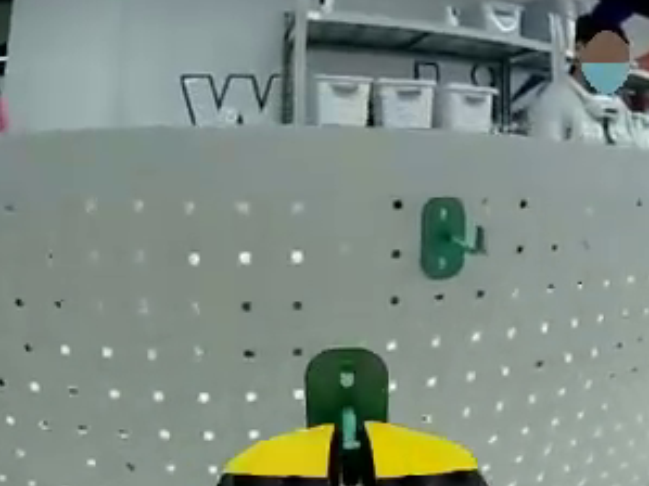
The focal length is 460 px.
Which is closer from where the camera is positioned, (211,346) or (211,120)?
(211,346)

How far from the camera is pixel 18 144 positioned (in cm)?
19.7

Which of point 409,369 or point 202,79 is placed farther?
point 202,79

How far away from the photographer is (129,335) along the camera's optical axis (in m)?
0.223

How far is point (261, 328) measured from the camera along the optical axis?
234 mm

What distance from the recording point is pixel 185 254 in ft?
0.725

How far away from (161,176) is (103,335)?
9.0 cm

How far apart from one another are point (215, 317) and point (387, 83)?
2149mm

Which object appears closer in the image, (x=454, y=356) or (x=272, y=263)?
(x=272, y=263)

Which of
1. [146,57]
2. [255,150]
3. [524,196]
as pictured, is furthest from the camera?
[146,57]

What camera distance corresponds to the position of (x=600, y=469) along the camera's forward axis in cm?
30.5

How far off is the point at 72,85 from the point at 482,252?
2.720 metres

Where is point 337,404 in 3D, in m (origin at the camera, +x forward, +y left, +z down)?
(0.134, -0.004, 0.049)

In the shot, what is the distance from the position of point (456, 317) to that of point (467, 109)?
2342 mm

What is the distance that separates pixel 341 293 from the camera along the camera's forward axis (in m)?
0.237

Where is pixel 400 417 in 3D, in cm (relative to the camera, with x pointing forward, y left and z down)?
(25.7, -4.4, 10.4)

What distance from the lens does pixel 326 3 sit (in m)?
2.052

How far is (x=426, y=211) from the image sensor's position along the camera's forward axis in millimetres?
236

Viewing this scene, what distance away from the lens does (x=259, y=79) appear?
259.0 cm

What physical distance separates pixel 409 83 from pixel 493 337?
84.10 inches

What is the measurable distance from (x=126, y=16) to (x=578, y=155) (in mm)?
2790

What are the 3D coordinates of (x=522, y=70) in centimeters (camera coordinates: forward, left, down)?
(294.6, -143.2, -123.7)

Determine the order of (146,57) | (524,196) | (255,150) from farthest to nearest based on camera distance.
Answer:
(146,57)
(524,196)
(255,150)
